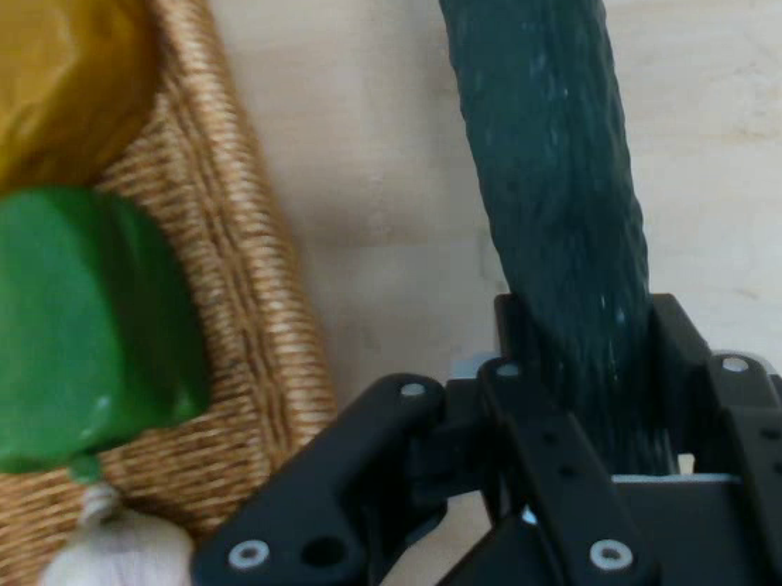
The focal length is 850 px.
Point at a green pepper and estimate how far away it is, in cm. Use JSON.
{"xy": [85, 331], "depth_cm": 23.0}
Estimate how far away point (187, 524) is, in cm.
27.3
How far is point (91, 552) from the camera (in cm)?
25.1
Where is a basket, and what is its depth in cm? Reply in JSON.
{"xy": [230, 261], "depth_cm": 27.8}
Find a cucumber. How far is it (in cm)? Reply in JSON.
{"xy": [556, 163], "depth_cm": 17.3}
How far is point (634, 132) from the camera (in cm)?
26.1
